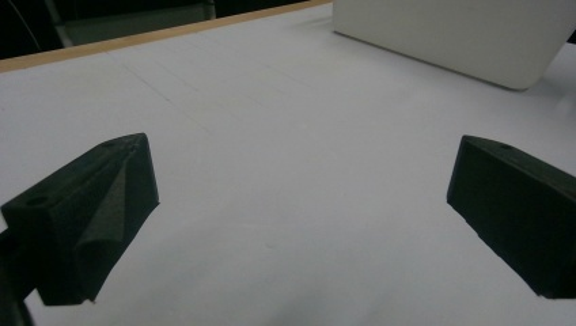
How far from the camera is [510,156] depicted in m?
0.074

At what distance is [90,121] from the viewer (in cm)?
24.2

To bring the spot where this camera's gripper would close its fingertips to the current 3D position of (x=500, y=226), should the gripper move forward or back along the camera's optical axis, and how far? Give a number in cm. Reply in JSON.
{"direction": "back", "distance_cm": 3.3}

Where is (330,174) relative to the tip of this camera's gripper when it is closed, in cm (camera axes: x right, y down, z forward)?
(2.5, 1.2, 9.9)

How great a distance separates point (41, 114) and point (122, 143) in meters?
0.236

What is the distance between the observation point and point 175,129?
0.239 meters

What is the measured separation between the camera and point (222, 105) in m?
0.271

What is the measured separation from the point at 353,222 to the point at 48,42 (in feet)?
5.635

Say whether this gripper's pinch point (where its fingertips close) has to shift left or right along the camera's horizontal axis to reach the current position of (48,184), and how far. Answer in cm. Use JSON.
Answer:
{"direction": "left", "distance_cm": 5.3}

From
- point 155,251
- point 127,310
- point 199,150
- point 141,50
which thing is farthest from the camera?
point 141,50

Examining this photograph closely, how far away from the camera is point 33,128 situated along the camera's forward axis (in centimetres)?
23.2

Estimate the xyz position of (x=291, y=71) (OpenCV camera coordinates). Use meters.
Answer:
(0.003, -0.104, 0.333)

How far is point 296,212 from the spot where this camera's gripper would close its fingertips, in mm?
80

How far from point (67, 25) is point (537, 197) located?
5.858 ft

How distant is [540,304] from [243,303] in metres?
0.144

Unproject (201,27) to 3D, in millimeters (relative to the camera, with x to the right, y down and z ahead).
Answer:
(-138, -216, 468)

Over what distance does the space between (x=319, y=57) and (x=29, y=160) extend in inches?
11.93

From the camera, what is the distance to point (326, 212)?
181 mm

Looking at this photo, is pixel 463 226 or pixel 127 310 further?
pixel 463 226

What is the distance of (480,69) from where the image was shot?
0.321 metres

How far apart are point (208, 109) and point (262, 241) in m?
0.148

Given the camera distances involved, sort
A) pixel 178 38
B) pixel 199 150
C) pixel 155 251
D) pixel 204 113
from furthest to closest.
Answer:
1. pixel 178 38
2. pixel 204 113
3. pixel 199 150
4. pixel 155 251

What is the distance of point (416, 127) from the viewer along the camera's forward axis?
258 millimetres

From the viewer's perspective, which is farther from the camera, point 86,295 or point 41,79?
point 41,79

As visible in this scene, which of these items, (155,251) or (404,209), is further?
(404,209)

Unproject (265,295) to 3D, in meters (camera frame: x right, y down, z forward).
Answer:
(-0.011, 0.063, 0.140)

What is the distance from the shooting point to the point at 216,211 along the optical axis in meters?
0.178
